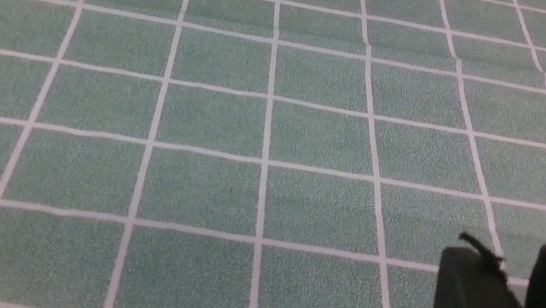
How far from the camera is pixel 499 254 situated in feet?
0.872

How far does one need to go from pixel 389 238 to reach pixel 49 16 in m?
0.185

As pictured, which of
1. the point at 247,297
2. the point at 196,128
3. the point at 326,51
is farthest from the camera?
the point at 326,51

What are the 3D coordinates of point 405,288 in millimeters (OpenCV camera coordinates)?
(49, 50, 245)

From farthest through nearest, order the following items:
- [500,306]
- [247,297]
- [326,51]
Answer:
[326,51], [247,297], [500,306]

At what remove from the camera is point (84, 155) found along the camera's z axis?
253mm

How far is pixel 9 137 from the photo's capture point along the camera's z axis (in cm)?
25.1

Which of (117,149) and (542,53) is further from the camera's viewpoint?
(542,53)

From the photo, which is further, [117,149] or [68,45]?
[68,45]

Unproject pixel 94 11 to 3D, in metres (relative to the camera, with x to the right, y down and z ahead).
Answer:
(-0.087, -0.070, 0.313)

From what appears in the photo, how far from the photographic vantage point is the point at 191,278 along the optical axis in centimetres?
22.8

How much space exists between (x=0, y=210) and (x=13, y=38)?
95 millimetres

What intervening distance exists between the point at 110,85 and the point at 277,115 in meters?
0.075

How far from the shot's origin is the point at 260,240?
0.803 ft

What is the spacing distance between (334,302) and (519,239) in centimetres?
9.1

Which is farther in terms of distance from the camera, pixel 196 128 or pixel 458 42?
pixel 458 42

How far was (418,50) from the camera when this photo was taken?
0.347 m

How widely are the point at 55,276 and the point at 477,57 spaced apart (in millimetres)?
247

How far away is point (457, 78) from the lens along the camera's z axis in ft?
1.108

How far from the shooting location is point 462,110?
322 mm

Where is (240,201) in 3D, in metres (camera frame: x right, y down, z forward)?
(-0.013, 0.019, 0.255)

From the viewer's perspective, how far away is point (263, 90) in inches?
11.84
